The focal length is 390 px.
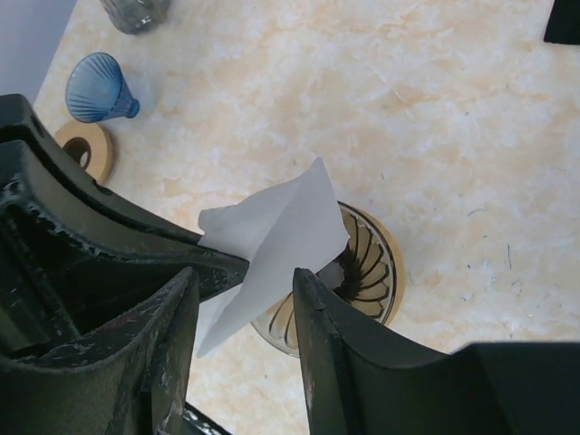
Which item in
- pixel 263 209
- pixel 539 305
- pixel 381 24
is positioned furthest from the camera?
pixel 381 24

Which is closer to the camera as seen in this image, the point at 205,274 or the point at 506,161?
the point at 205,274

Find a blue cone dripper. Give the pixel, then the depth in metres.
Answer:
(96, 88), 0.500 metres

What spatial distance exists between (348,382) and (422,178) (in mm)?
413

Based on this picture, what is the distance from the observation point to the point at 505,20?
1.458ft

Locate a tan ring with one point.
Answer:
(87, 147)

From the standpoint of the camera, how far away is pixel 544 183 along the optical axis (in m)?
0.417

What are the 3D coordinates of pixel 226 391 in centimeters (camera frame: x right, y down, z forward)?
(-8.1, 21.8, 48.4)

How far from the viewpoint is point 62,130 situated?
1.873 feet

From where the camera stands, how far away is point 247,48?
529 millimetres

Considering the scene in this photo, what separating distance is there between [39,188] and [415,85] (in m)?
0.446

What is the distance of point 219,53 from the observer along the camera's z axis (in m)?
0.540

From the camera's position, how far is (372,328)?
0.291ft

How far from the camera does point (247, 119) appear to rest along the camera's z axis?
1.696 feet

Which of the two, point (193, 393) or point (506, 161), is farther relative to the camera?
point (193, 393)

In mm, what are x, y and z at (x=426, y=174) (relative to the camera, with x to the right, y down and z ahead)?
(150, -48, 449)

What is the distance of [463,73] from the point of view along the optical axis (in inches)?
17.71

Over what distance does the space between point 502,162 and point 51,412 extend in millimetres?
468
